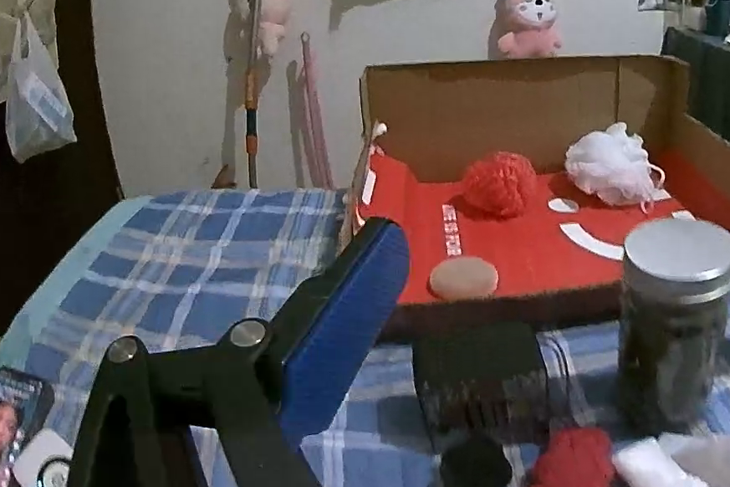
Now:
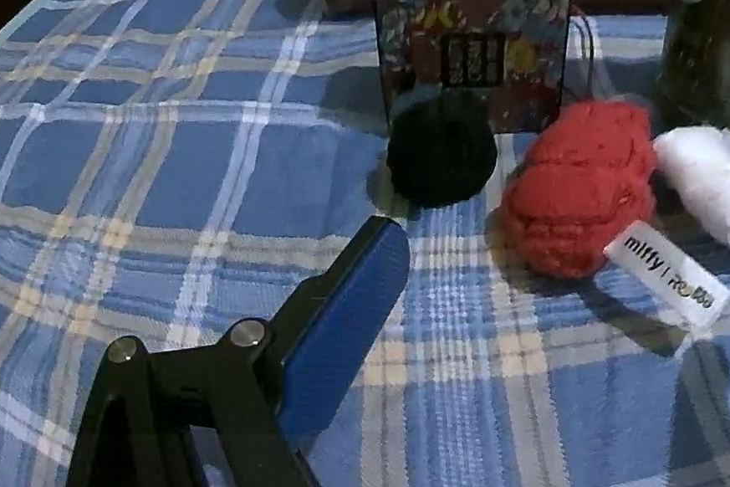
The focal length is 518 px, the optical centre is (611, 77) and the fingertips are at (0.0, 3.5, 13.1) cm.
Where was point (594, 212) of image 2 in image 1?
out of view
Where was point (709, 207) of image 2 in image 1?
out of view
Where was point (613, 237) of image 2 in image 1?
out of view
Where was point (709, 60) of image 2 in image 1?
[651, 373]
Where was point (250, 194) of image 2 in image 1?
out of view
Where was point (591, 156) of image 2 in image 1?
[572, 479]
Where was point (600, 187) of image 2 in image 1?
out of view
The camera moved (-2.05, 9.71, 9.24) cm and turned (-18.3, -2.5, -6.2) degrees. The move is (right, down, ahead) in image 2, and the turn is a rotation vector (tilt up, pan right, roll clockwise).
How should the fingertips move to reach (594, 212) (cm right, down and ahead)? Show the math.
Match in image 1: out of view, so can't triangulate
Estimated depth ~ 13.7 cm
Right of the camera = (x - centre x) * depth / focal length = (594 - 611) * 13.7 / 518 = -0.4 cm
Down from the camera = (y - centre y) * depth / focal length = (212 - 77) * 13.7 / 518 = 3.6 cm
Offset = (right, down, depth) - fingertips = (-0.4, 3.6, 13.7) - (0.0, 3.5, 13.1) = (-0.4, 0.1, 0.6) cm
If I closed now, would that point be between the fingertips? maybe
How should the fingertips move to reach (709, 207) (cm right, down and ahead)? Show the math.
Match in image 1: out of view, so can't triangulate
Estimated depth ~ 15.0 cm
Right of the camera = (x - centre x) * depth / focal length = (709 - 611) * 15.0 / 518 = 2.8 cm
Down from the camera = (y - centre y) * depth / focal length = (207 - 77) * 15.0 / 518 = 3.8 cm
Offset = (right, down, depth) - fingertips = (2.8, 3.8, 15.0) - (0.0, 3.5, 13.1) = (2.8, 0.3, 1.9) cm
If I closed now, would that point be between the fingertips? no
